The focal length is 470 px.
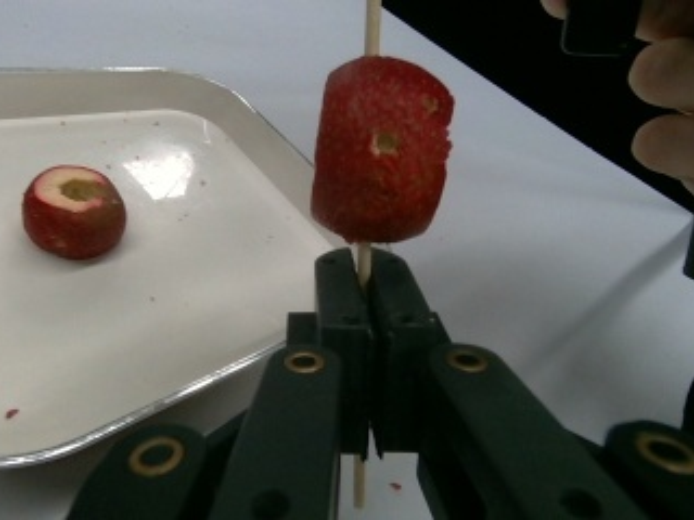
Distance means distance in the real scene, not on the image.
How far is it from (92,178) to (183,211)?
37 millimetres

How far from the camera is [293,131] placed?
0.26m

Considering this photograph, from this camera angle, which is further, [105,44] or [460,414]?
[105,44]

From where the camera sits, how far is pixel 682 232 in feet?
1.15

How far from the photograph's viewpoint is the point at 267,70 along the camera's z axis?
0.983 ft

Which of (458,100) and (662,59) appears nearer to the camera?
(662,59)

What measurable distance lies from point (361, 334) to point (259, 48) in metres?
0.30

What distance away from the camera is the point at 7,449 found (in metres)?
0.10

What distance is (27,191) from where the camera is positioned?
0.421ft

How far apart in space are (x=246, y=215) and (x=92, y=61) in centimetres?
13.0

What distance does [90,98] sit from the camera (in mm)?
190

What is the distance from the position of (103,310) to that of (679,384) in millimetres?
236

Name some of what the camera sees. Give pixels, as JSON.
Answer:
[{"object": "thin skewer", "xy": [369, 20]}]

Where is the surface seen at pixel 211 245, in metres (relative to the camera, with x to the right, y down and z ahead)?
(-0.049, -0.005, 0.165)

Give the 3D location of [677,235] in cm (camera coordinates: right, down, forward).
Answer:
(22.9, -1.7, 34.7)

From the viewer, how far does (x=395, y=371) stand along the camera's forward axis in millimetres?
75

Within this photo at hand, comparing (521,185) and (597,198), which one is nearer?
(521,185)

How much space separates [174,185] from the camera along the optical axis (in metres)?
0.18
